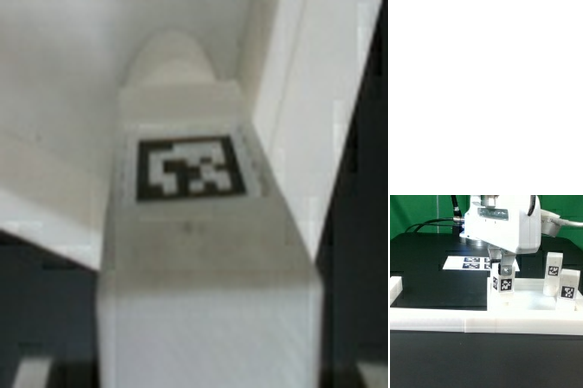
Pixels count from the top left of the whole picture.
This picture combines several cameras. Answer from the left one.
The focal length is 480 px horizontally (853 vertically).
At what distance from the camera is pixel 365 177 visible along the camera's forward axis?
181mm

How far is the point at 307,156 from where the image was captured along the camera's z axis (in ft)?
0.47

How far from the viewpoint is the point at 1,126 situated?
0.512 feet

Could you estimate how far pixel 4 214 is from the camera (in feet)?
0.44

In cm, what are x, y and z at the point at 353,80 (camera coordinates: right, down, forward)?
(4.6, -1.9, 14.1)

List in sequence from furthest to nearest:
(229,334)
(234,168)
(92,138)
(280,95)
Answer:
1. (92,138)
2. (280,95)
3. (234,168)
4. (229,334)

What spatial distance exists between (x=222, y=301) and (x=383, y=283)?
0.14m

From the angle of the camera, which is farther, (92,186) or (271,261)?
(92,186)

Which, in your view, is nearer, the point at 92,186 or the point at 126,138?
the point at 126,138

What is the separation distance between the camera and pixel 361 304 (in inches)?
7.61

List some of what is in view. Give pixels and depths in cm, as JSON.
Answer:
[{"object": "leg", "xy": [195, 265], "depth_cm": 7.4}]

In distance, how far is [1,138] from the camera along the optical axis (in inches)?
6.01

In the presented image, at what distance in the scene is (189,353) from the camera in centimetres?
7.0

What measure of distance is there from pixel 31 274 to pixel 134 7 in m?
0.07

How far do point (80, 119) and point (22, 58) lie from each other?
0.02 metres

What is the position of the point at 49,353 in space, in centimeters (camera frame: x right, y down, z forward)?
(-5.4, 3.4, 18.0)

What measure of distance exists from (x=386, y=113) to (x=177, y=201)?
11.6 centimetres

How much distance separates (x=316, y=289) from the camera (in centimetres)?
7.1
